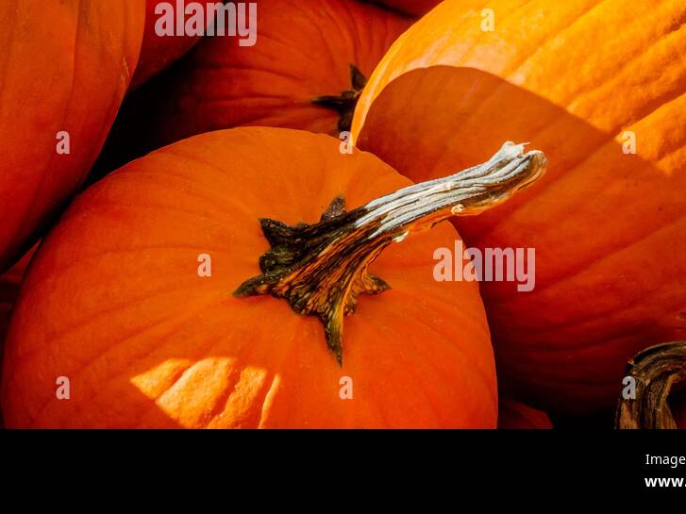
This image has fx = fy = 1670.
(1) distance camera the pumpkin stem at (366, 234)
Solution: 82.7 centimeters
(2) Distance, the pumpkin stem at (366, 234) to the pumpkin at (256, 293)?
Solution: 7.1 centimeters
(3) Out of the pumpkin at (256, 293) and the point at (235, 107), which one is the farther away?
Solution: the point at (235, 107)
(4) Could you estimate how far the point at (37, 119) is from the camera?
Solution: 88.1 centimeters
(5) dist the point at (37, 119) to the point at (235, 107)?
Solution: 29.7 centimeters
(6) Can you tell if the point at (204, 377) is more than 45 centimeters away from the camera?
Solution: yes
